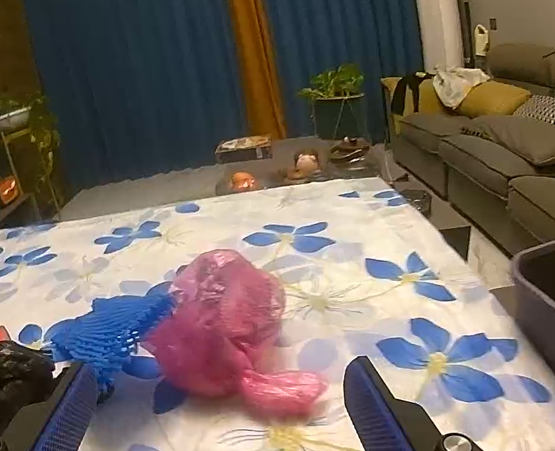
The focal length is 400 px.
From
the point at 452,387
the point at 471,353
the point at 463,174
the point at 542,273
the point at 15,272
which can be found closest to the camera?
the point at 452,387

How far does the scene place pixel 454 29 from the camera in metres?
2.68

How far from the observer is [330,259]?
0.41 metres

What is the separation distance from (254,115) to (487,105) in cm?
180.5

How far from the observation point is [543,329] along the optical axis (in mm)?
240

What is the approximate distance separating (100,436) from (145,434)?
0.107 ft

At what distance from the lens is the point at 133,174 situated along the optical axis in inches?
126.95

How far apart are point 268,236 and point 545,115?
6.102 ft

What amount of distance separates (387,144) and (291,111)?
81.2cm

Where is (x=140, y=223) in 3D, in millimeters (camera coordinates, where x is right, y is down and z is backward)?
(-200, -4, -565)

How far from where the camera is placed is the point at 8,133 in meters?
1.88

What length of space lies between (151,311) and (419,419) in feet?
0.61

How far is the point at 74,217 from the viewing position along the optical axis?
2.60 m

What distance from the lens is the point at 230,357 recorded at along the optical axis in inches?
9.52

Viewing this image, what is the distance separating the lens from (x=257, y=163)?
65.40 inches

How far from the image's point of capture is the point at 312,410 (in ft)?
0.77

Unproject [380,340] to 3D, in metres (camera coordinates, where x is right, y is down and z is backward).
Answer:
(0.081, 0.086, -0.291)

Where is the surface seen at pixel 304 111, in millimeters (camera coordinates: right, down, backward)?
(237, -935, -3177)

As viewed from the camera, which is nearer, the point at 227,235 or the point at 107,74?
the point at 227,235

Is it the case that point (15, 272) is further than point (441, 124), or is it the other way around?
point (441, 124)

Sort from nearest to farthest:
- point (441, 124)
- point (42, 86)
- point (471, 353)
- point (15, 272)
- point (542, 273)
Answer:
point (471, 353) < point (542, 273) < point (15, 272) < point (441, 124) < point (42, 86)

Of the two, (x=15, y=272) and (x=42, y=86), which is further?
(x=42, y=86)

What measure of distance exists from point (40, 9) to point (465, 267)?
3595 mm
